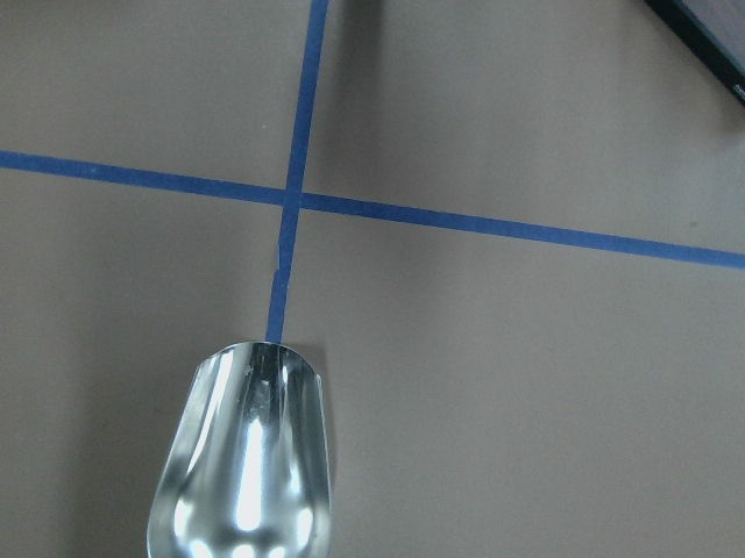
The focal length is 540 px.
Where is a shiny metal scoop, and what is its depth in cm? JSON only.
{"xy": [245, 466], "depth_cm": 30.0}
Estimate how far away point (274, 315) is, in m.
0.329
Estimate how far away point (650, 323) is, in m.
0.348
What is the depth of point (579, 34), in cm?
34.2
